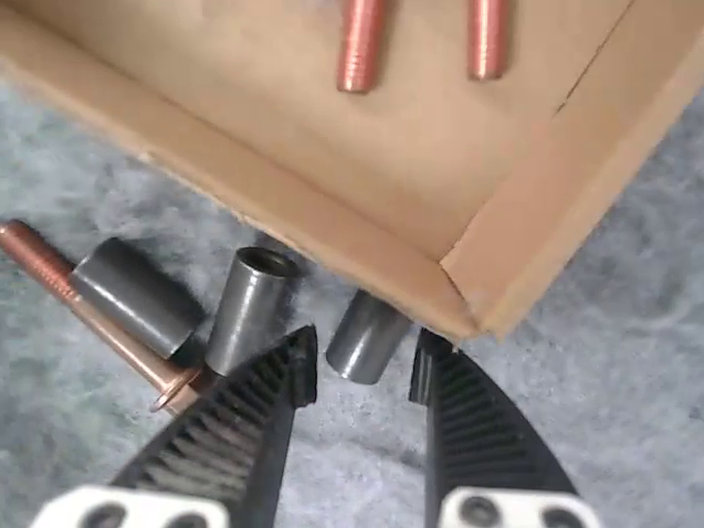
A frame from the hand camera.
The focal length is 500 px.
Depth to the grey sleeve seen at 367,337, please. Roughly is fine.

~14 cm

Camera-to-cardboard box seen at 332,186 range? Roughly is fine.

~14 cm

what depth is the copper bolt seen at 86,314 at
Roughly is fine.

~15 cm

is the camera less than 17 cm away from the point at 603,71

yes

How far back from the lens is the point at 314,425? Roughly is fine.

~16 cm

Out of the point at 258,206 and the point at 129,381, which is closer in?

the point at 258,206

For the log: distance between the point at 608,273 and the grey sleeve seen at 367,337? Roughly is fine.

~7 cm

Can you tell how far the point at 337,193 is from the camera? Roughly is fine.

~14 cm

